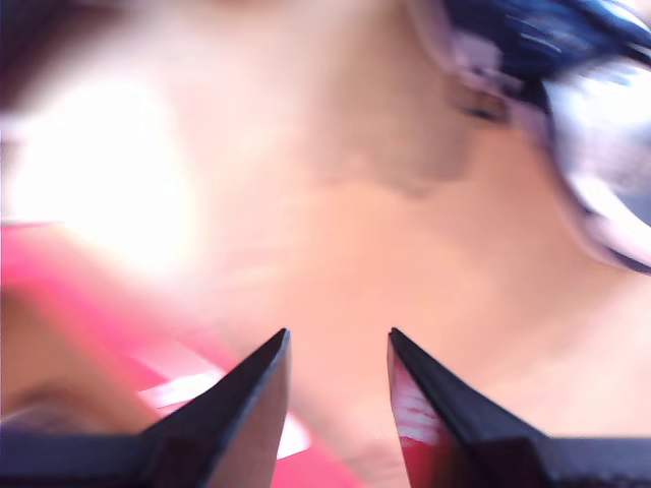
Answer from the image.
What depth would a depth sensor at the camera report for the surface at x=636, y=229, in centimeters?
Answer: about 23.3 cm
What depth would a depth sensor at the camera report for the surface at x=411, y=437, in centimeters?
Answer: about 10.6 cm
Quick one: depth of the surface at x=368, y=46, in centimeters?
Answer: about 33.4 cm
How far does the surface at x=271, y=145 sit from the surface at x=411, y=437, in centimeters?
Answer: about 27.3 cm
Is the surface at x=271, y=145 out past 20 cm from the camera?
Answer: yep
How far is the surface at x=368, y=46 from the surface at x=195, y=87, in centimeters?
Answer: about 13.4 cm
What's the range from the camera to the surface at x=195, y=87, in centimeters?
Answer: about 35.5 cm
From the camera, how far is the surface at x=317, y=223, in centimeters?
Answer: about 33.6 cm
